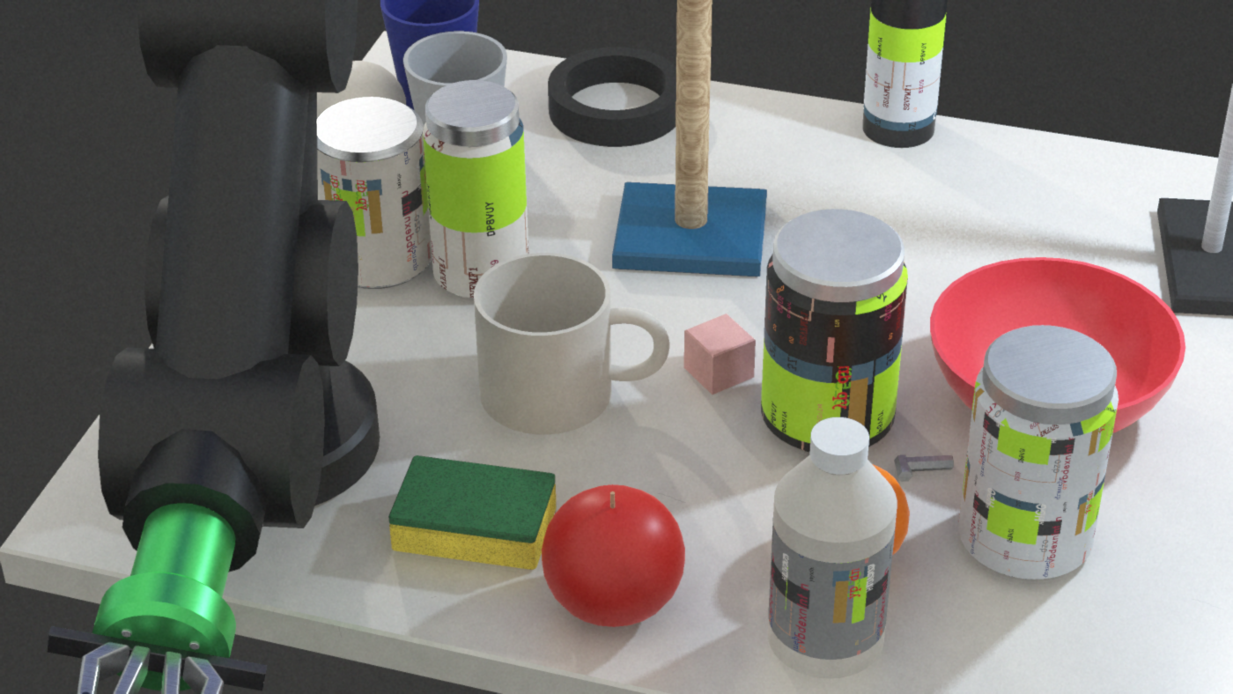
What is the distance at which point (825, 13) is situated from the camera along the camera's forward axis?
3086mm

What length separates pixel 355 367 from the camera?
1.379 m

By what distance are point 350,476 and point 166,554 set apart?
0.211m

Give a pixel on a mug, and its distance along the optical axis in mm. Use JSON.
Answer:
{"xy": [556, 362], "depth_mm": 1343}

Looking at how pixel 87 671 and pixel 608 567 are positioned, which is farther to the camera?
pixel 608 567

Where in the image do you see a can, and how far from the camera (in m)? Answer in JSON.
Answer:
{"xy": [378, 185], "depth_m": 1.439}

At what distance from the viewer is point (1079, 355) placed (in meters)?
1.224

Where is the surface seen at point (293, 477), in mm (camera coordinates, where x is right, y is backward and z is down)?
(-173, -1195, 70)

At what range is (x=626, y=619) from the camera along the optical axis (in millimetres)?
1220

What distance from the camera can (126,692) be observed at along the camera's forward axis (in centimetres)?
108.3

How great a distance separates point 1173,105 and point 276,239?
192.6 centimetres

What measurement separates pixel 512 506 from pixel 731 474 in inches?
5.70

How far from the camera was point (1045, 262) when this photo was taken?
1.424 m

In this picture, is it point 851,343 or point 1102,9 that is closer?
point 851,343

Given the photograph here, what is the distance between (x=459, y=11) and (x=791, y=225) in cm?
43.4

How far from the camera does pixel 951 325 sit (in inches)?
55.33

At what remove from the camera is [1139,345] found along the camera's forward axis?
1.401 m

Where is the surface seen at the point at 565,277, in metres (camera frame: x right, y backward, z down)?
(-0.032, -1.399, -0.043)

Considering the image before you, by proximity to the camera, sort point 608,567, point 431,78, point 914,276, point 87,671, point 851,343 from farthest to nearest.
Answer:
point 431,78, point 914,276, point 851,343, point 608,567, point 87,671
